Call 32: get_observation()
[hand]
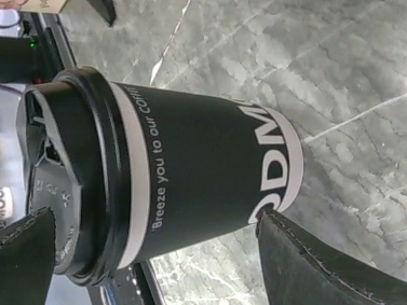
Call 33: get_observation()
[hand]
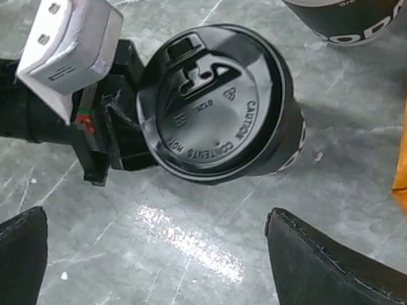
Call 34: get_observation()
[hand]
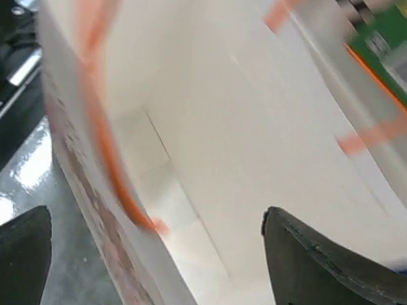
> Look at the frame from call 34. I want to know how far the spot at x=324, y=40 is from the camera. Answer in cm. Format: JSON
{"value_cm": 27.7}
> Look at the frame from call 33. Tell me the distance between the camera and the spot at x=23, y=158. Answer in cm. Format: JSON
{"value_cm": 44.9}
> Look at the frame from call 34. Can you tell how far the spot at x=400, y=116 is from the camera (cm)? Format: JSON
{"value_cm": 27.2}
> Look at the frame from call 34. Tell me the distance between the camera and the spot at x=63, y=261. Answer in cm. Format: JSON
{"value_cm": 39.7}
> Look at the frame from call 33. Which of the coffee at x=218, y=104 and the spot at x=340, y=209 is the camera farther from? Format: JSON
{"value": "spot at x=340, y=209"}
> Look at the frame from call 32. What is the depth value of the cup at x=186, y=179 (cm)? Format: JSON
{"value_cm": 16.2}
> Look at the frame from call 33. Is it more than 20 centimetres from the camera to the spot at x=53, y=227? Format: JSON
{"value": true}
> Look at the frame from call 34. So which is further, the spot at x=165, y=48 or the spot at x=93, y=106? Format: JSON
{"value": "spot at x=165, y=48"}
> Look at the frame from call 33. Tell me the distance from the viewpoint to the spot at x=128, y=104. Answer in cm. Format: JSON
{"value_cm": 26.5}
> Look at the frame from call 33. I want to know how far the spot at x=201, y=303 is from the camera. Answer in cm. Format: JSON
{"value_cm": 33.9}
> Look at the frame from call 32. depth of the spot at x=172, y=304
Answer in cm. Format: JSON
{"value_cm": 32.5}
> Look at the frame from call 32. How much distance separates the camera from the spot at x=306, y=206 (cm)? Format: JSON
{"value_cm": 21.4}
